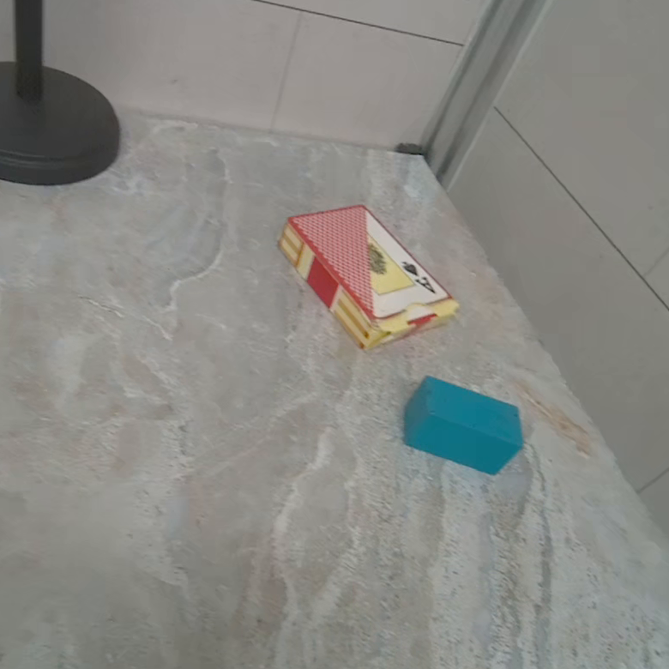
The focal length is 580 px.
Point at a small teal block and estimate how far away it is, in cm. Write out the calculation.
Location: (461, 426)
Edges: (406, 406), (521, 446)
Size in pixels = √((521 - 406)² + (446 - 406)²) = 122 px
Real size ≈ 5.8 cm
Distance = focal length · real size / size in pixels = 580 · 5.8 / 122 = 27.6 cm
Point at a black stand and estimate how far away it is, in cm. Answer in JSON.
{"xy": [21, 119], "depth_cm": 37.5}
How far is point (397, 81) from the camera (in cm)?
48.7
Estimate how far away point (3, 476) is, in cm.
23.6
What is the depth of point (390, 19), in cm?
45.1
